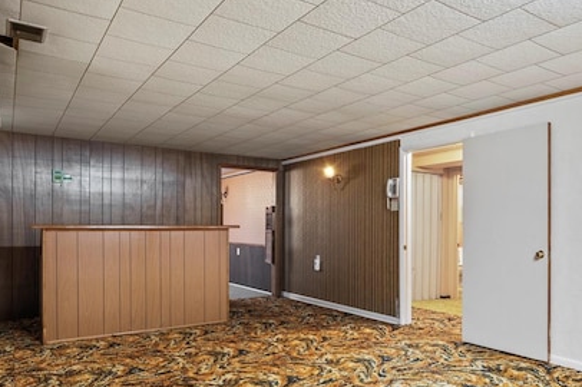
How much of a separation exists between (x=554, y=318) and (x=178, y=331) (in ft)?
12.3

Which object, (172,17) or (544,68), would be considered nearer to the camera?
(172,17)

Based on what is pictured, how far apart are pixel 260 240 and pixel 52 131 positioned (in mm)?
3816

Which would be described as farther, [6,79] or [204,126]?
[204,126]

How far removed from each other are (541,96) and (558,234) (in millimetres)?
1194

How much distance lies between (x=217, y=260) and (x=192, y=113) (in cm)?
173

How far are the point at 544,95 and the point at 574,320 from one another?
190 centimetres

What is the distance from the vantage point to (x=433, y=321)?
5695 millimetres

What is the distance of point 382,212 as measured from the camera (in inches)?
235

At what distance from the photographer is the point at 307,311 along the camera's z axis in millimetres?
6492

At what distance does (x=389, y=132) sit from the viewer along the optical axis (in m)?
5.80

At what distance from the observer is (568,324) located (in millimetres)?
3757

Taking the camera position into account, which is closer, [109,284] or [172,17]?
[172,17]

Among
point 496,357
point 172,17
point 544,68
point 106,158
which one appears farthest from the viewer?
point 106,158

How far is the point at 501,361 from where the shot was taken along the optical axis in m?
3.91

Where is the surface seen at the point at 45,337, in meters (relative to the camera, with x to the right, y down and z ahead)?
(-2.33, 1.39, 4.86)

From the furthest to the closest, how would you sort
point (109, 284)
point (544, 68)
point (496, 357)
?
point (109, 284), point (496, 357), point (544, 68)

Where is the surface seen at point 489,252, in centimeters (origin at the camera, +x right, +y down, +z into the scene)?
(188, 56, 443)

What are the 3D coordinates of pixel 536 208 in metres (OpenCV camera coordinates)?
(2.13, 0.13, 4.04)

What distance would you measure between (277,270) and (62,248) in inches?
142

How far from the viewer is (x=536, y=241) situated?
4.02 meters

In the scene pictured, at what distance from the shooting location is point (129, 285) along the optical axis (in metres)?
5.32

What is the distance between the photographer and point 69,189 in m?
6.69
